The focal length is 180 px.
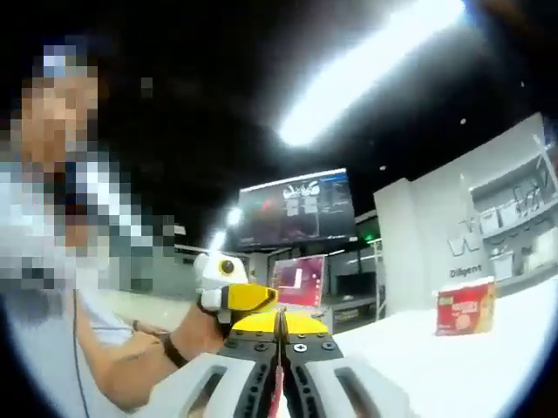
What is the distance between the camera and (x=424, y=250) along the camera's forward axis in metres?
2.136

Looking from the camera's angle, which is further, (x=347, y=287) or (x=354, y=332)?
(x=347, y=287)

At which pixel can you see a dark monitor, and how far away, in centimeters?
(296,207), 86.8 centimeters

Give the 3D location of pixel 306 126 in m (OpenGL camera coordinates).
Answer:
(0.267, 1.027, -1.710)

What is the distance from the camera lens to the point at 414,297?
1982 millimetres

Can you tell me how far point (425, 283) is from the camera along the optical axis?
194.7cm

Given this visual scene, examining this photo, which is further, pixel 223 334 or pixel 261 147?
pixel 261 147

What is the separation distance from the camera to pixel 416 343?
0.400 m

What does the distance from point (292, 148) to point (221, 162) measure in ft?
3.530

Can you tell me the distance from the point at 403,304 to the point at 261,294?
2890 mm

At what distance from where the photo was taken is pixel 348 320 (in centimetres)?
215.6

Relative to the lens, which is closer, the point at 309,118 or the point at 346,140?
the point at 309,118

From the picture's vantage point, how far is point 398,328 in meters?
0.638

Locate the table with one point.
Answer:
[453, 366]

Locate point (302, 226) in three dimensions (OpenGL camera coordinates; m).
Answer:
(0.100, -0.008, -0.830)

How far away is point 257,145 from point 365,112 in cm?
143.0

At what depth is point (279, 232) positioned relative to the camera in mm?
873

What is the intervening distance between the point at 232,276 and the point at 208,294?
80mm

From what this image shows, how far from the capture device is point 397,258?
7.823 feet

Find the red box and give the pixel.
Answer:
[465, 306]
